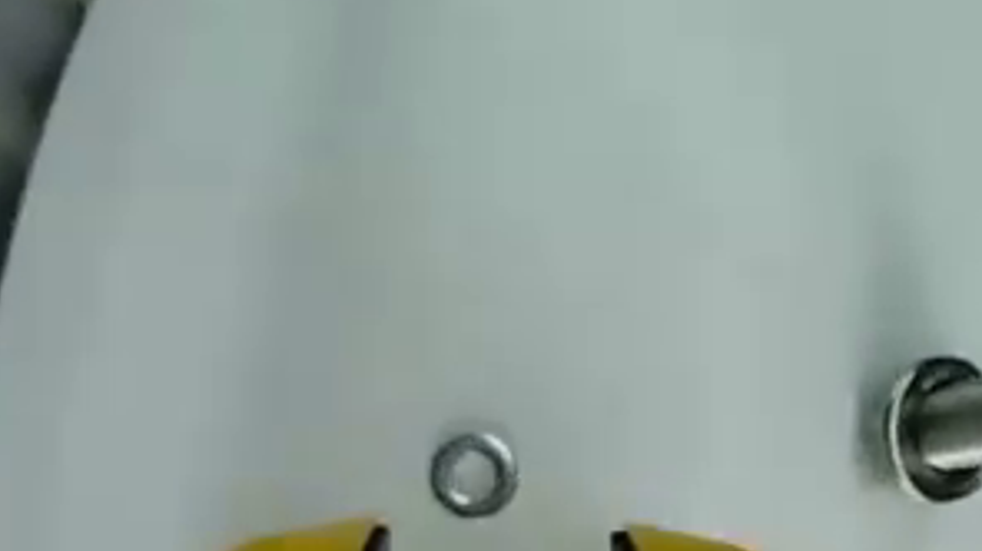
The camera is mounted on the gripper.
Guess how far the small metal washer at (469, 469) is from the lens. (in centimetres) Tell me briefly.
The distance between the lens and the small metal washer at (469, 469) is 14.8cm.
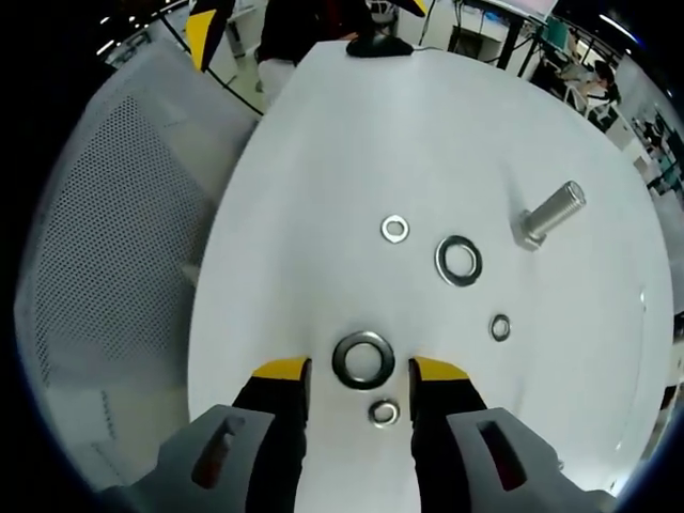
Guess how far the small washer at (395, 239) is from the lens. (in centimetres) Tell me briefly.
The distance between the lens and the small washer at (395, 239) is 14.0cm.
